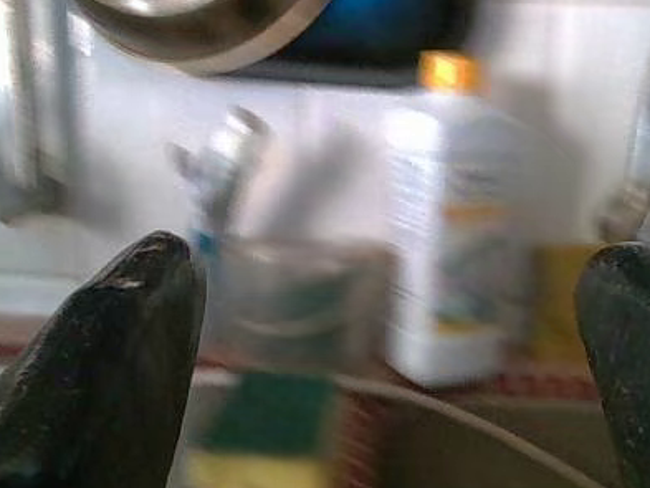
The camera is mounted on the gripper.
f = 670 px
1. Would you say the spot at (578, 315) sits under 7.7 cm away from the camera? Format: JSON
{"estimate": false}
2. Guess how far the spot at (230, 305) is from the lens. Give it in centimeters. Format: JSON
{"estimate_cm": 46.8}
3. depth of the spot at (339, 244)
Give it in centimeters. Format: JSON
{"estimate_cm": 52.1}
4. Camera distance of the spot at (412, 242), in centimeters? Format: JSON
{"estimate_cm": 46.3}
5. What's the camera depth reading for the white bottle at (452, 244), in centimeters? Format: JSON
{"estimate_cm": 44.8}
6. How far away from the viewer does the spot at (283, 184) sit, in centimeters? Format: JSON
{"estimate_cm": 54.8}
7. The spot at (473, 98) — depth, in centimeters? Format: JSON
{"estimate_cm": 44.5}
